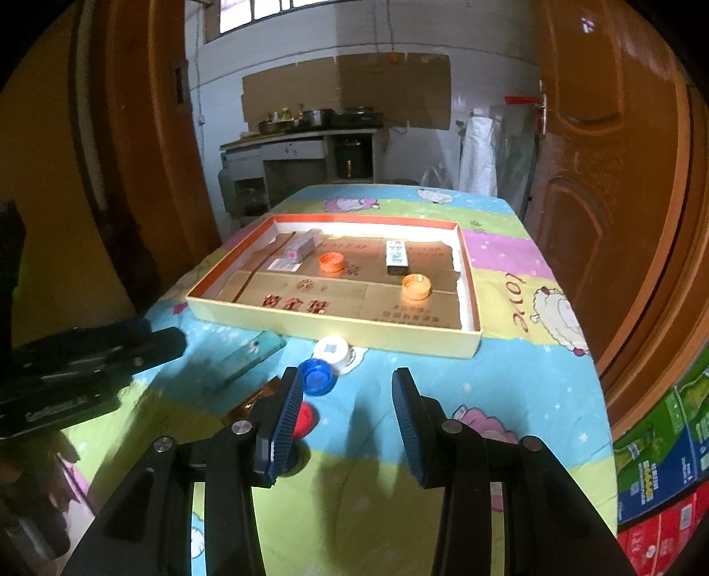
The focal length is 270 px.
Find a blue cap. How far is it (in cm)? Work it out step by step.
Location: (318, 379)
Edge pixels: (313, 358), (321, 395)
Size in the image = √((321 - 313)² + (395 - 358)²) = 38 px
Actual size ≈ 3.0 cm
Depth = focal length · actual size / size in the image = 270 · 3.0 / 38 = 21.3 cm
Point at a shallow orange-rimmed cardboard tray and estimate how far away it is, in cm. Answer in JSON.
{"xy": [454, 343], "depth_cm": 21.0}
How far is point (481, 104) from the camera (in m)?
1.51
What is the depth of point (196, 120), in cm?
202.9
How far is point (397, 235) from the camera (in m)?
0.40
